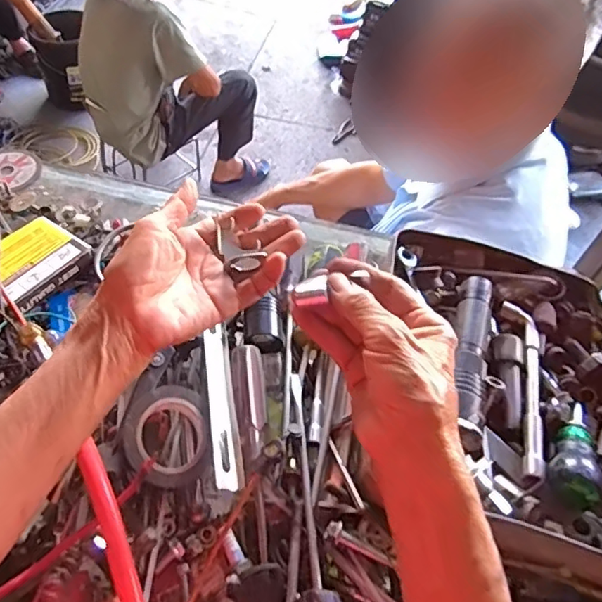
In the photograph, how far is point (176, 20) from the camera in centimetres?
135.1

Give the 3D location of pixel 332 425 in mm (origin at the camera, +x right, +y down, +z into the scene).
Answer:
(21, 90, 429)

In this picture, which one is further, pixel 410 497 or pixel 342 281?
pixel 342 281

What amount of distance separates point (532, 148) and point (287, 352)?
0.44 meters

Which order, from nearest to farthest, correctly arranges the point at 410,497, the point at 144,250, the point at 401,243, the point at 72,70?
the point at 410,497 < the point at 144,250 < the point at 401,243 < the point at 72,70

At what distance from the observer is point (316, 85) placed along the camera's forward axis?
2447 millimetres

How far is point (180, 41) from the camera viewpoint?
137.3 centimetres

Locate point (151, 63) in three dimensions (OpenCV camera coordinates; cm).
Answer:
(-42.9, -68.2, 140.6)

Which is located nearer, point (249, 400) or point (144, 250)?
point (144, 250)

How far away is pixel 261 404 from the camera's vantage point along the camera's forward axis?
1.383 ft

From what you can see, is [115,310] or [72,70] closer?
[115,310]

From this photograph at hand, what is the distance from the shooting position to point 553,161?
70.5 centimetres

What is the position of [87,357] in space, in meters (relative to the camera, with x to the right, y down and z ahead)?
(-0.133, 0.034, 0.326)

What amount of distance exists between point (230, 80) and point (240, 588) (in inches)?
59.94

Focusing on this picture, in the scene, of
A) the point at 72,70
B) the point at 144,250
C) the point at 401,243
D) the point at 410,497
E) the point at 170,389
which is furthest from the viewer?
the point at 72,70

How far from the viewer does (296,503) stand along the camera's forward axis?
39.0cm

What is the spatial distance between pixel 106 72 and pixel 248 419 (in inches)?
54.67

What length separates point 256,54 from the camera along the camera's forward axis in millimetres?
2534

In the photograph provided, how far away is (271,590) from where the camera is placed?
36.6 centimetres

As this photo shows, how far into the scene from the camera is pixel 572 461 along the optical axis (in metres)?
0.41

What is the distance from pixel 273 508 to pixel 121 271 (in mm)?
203

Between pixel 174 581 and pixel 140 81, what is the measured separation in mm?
1399

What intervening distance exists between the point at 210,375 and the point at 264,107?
2.09 metres
